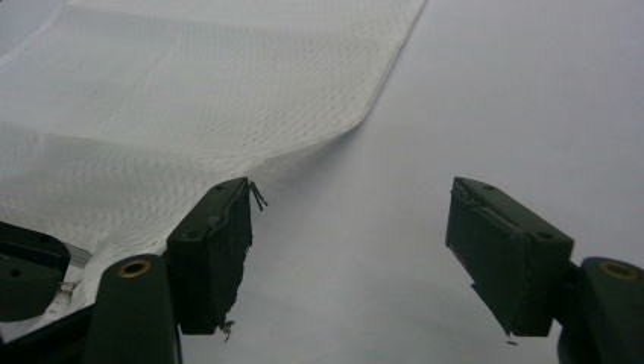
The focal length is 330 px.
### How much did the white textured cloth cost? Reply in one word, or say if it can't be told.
Unknown

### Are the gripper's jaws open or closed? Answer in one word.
Open

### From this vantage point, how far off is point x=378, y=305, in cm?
14.7 cm, roughly.

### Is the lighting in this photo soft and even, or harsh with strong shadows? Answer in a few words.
Soft and fairly even

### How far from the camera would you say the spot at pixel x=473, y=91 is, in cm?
20.3 cm from the camera.

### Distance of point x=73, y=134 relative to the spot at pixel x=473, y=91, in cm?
Roughly 28.3 cm in a straight line.

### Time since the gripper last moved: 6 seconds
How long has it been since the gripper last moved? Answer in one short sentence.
It has been 6 seconds since the gripper last moved.

